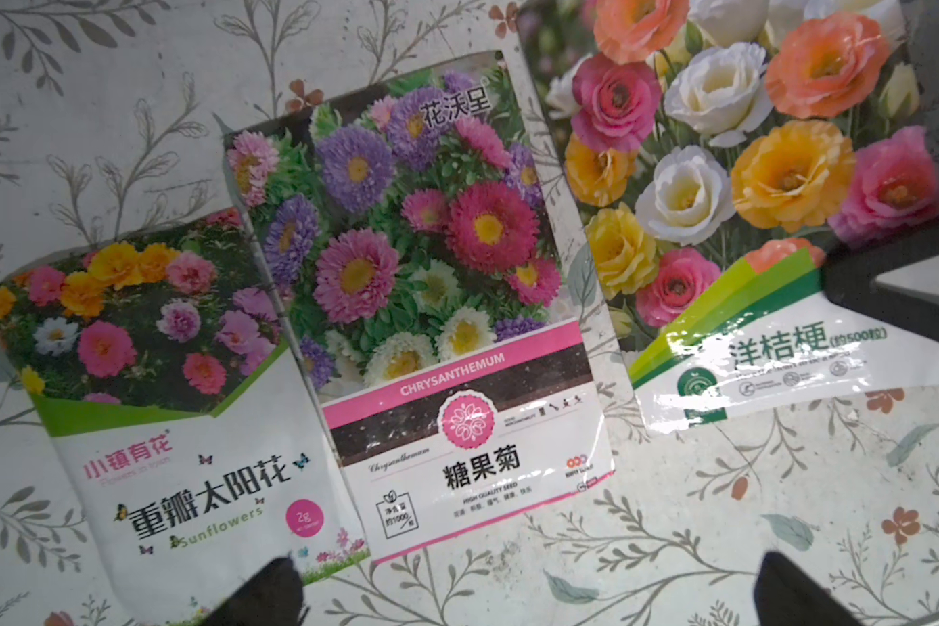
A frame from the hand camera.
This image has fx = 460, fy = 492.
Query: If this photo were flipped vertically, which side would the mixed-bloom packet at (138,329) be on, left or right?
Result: left
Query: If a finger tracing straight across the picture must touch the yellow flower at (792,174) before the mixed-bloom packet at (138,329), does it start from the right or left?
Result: right
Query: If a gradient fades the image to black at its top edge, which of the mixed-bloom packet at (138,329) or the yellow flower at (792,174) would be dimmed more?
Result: the yellow flower
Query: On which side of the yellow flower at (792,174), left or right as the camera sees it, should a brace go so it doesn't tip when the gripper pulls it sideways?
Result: left
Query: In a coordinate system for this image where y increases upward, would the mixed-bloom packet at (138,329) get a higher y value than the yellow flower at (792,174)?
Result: no
